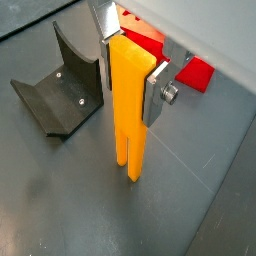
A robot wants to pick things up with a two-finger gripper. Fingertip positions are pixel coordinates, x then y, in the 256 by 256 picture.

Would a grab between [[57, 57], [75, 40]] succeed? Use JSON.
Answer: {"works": true}

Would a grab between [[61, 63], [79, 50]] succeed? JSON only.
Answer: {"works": true}

